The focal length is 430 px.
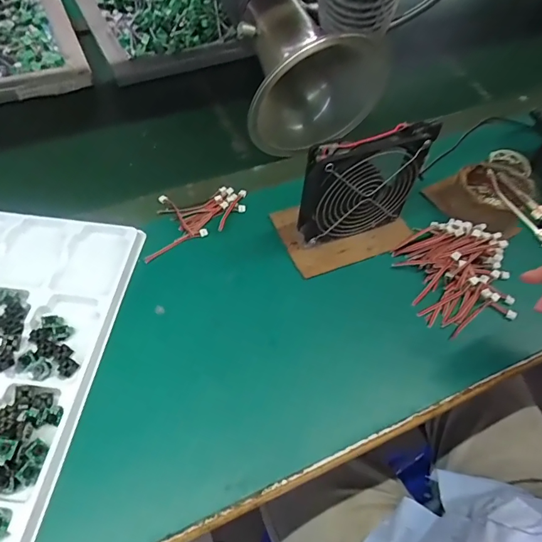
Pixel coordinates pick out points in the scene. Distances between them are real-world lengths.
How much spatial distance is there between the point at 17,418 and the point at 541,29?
1052 millimetres

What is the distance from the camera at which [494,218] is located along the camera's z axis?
1.561 ft

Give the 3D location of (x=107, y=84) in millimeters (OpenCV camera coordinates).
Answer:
(-244, -279, 638)

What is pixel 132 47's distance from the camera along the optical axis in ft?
2.135

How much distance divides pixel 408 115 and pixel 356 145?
370 millimetres

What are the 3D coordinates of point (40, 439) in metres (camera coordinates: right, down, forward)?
(-0.186, 0.136, 0.344)

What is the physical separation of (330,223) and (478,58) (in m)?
0.559

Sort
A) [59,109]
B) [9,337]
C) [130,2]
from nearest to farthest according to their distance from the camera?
[9,337], [59,109], [130,2]

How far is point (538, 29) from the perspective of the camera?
82.6cm

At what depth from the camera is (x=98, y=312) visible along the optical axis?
408mm

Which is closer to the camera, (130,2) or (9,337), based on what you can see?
(9,337)

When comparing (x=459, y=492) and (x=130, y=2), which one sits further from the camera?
(x=130, y=2)

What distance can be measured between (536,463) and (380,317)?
0.316 metres

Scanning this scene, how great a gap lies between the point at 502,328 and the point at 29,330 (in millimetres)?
458

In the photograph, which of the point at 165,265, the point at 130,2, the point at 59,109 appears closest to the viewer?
the point at 165,265

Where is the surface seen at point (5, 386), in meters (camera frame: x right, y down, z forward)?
(-0.224, 0.097, 0.361)

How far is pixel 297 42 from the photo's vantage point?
0.494 metres

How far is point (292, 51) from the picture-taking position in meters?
0.493

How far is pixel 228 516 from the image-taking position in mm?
326

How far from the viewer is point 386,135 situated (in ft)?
1.315

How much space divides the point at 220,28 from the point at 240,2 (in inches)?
4.93

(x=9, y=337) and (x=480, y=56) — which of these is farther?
(x=480, y=56)

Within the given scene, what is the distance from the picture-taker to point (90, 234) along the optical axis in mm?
461
